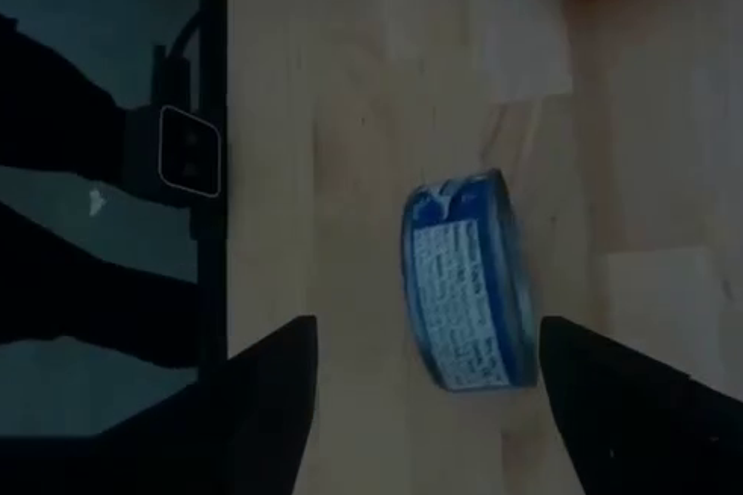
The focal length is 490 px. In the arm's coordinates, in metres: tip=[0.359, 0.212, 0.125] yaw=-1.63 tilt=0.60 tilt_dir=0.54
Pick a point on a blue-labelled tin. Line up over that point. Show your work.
Blue-labelled tin: at (469, 282)
Going straight down, the gripper lands at: (465, 324)
Gap right in the picture ≈ 0.002 m
Gap up in the picture ≈ 0.012 m
Picture right, in the arm's axes = (cos(yaw), sin(yaw)) = (cos(-1.63), sin(-1.63)) = (-0.059, -0.998)
Picture up, in the arm's axes = (-sin(yaw), cos(yaw)) = (0.998, -0.059)
Move = gap right × picture right + gap up × picture up = 0.002 × (-0.059, -0.998) + 0.012 × (0.998, -0.059) = (0.012, -0.003) m
New position = tip + move = (0.359, 0.212) + (0.012, -0.003) = (0.371, 0.209) m
Length of the move = √(0.012² + (-0.003)²) = 0.012 m
Already lined up (within 0.02 m)? 0.012 < 0.02, so yes
